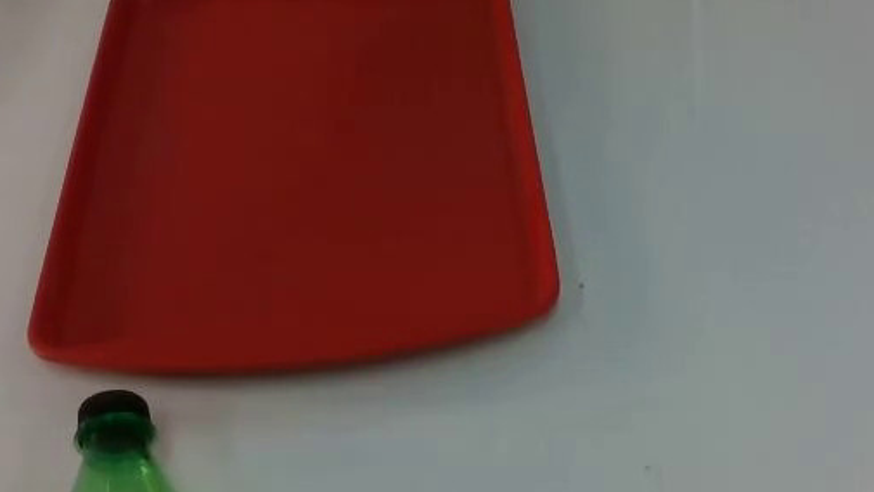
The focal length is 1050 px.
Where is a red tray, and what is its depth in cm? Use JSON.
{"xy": [303, 187], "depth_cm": 58.7}
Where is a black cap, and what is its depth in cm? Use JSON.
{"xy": [102, 404], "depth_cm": 44.2}
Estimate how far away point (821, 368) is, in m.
0.49
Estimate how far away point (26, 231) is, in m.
0.57
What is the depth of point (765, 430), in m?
0.47
